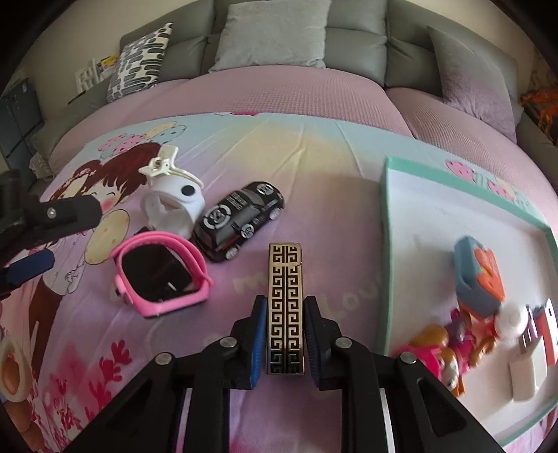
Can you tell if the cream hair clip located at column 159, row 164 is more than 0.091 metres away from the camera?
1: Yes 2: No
1
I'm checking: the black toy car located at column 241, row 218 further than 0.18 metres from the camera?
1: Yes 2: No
2
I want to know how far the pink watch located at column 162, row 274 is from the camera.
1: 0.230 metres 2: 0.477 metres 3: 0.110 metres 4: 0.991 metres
3
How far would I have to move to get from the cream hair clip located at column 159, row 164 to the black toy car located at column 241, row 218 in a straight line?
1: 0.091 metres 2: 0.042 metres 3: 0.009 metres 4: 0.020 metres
1
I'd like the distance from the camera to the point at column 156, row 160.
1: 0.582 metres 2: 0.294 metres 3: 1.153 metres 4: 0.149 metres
4
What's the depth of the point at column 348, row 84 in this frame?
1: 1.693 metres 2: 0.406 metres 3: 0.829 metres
2
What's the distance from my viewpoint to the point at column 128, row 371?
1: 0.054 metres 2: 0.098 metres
2
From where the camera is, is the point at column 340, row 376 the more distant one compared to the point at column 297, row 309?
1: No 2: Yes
1
